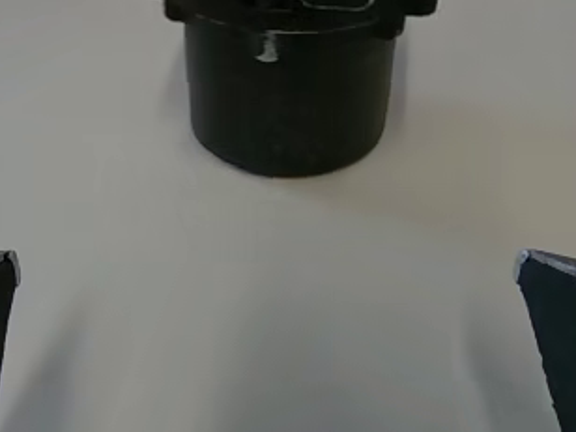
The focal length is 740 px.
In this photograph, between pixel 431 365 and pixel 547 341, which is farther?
pixel 431 365

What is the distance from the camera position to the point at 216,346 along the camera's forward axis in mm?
129

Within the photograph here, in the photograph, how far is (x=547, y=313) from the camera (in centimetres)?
9.9

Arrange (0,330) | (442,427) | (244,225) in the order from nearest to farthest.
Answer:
(0,330) < (442,427) < (244,225)

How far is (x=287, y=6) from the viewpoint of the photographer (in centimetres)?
13.1

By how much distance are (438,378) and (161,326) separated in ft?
0.160

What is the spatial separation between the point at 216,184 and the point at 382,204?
3.6 centimetres

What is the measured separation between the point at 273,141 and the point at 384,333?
0.049 meters

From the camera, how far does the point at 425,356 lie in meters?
0.127

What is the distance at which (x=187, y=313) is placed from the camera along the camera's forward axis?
135mm

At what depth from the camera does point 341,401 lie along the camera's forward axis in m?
0.121

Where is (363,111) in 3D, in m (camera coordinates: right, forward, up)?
(0.016, 0.158, 0.022)

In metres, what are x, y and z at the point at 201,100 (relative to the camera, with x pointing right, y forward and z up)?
(-0.019, 0.161, 0.026)

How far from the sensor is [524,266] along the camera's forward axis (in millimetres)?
106

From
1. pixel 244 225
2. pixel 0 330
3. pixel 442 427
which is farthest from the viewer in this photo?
pixel 244 225

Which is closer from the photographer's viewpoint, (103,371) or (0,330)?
(0,330)

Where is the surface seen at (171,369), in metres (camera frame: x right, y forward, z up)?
(-0.020, 0.126, -0.026)

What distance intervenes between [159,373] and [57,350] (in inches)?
0.77

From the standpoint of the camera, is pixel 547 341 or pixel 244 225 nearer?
pixel 547 341

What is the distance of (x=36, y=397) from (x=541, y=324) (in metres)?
0.080

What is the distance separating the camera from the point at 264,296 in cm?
13.8

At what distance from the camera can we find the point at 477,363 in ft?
0.413
